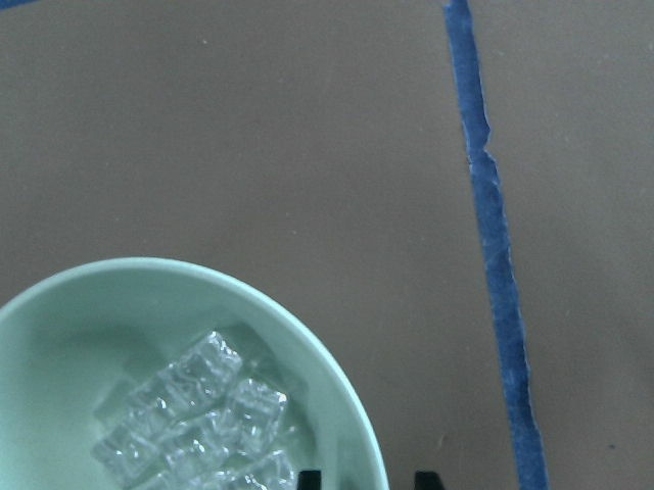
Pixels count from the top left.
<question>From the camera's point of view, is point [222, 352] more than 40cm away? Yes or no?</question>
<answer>No.</answer>
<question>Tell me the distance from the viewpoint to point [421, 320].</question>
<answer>17.2cm.</answer>
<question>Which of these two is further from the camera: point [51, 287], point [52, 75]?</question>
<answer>Point [52, 75].</answer>
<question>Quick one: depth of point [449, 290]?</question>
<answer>17.1cm.</answer>
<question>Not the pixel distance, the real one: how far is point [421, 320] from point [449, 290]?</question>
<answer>1.5cm.</answer>
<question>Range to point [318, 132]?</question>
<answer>18.1cm.</answer>
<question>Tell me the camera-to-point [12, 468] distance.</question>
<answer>15.6cm.</answer>
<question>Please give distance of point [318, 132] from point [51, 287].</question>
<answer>10.4cm.</answer>
